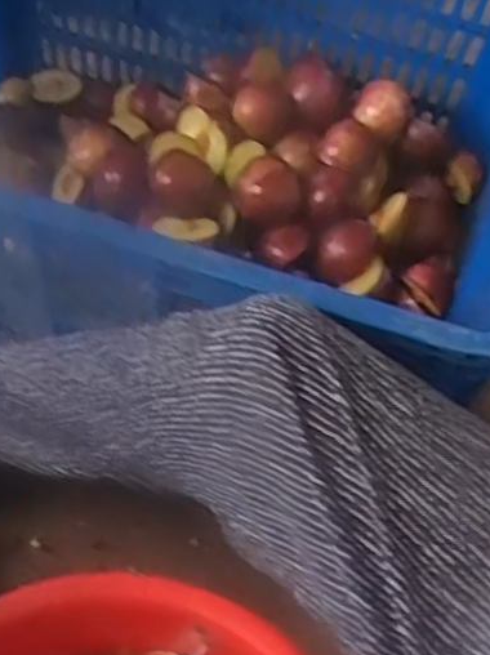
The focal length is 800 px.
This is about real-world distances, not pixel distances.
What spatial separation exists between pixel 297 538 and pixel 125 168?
0.461m

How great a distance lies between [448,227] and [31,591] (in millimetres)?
518

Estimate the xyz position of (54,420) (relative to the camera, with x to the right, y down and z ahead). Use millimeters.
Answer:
(-134, 66, 555)

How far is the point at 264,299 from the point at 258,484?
0.099 m

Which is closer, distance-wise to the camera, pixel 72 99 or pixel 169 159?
pixel 169 159

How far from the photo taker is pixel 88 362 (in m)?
0.533

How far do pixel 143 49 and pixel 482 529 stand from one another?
63.2 centimetres

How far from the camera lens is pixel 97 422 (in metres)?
0.524

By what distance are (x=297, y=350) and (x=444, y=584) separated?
0.139 m

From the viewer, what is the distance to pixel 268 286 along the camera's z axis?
470mm

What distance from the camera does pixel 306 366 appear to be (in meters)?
0.417

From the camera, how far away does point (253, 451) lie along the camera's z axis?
1.395 feet

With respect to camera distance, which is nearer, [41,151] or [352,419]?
[352,419]

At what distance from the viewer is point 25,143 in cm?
83.3

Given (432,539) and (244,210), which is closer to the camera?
(432,539)

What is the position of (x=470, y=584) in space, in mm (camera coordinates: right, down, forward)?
(108, 123, 374)

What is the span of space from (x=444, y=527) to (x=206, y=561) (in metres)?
0.352

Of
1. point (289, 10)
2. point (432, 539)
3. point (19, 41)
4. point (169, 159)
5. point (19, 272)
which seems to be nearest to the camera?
point (432, 539)

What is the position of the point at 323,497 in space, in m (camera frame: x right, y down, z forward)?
(0.039, 0.086, 0.399)

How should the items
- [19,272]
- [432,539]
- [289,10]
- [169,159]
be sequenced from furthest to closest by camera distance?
1. [289,10]
2. [169,159]
3. [19,272]
4. [432,539]

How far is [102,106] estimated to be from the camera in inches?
33.95

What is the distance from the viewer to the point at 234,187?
70.8 centimetres

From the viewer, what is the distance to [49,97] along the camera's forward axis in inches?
33.23
